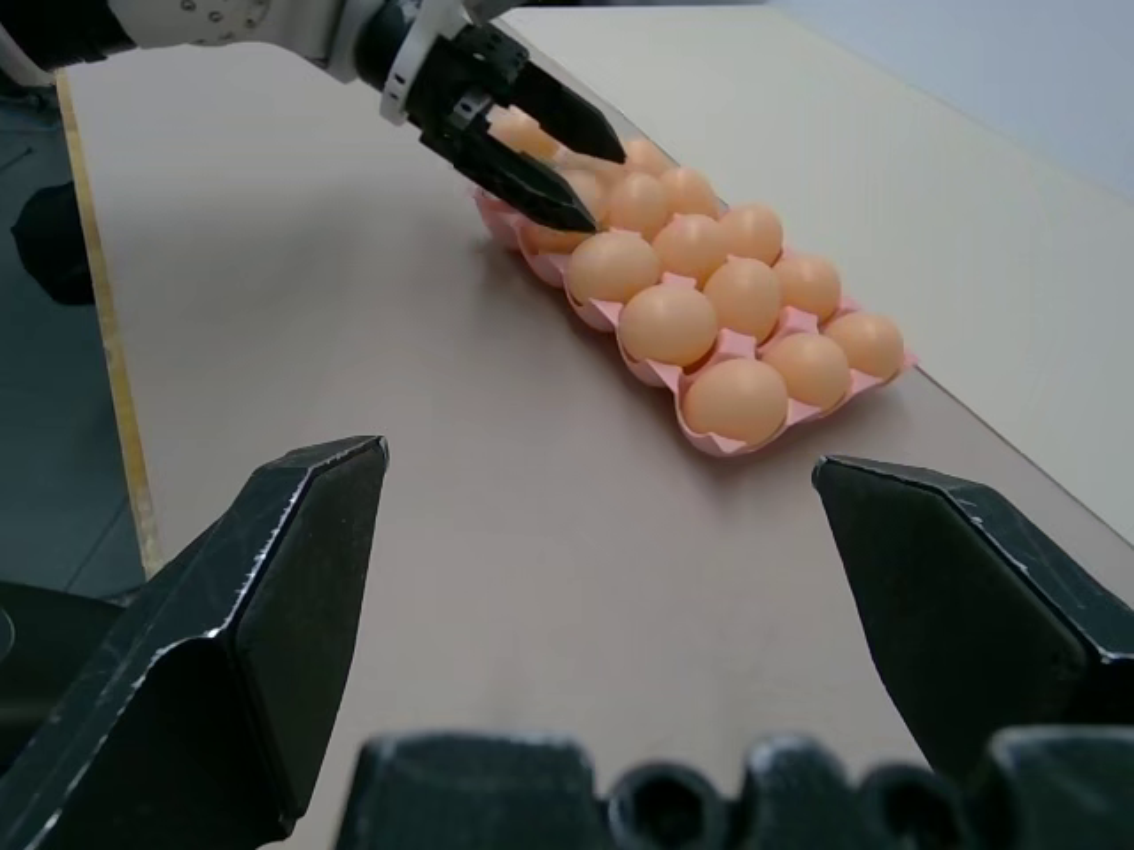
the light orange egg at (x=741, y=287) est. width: 36 mm
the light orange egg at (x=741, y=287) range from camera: 333 mm
